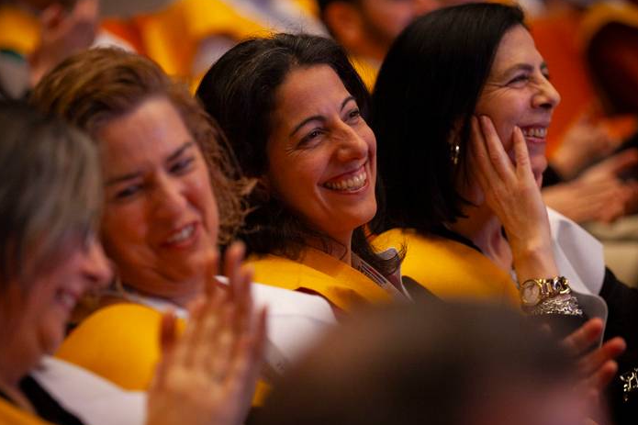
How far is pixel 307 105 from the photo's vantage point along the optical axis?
13.7ft

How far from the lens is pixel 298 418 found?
5.87 feet

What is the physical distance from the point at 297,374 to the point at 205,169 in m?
1.82

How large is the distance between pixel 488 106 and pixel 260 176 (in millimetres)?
689

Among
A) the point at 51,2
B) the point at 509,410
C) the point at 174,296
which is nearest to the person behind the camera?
the point at 509,410

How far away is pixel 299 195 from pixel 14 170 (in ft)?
4.72

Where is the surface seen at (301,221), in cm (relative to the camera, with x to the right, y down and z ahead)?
(-3, 2, 429)

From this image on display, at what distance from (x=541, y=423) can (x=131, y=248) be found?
5.87 feet

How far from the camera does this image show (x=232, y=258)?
9.44 ft

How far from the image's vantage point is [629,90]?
9.49m

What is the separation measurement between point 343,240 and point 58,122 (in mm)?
1436

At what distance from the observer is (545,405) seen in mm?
1827

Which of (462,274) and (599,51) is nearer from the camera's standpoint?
(462,274)

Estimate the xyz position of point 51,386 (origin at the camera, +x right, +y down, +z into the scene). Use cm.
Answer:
(-33, 22, 314)

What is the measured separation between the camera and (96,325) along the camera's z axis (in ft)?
11.3

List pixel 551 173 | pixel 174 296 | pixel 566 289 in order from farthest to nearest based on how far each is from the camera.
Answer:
pixel 551 173 > pixel 566 289 > pixel 174 296

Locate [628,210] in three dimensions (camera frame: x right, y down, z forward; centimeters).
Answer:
(83, 0, 678)

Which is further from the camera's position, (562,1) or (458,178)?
(562,1)

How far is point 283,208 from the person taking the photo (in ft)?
14.0

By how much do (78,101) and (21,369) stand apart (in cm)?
66

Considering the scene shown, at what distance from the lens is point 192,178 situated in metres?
3.59

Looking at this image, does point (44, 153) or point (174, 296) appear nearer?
point (44, 153)

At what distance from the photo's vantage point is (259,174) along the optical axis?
4.24 metres
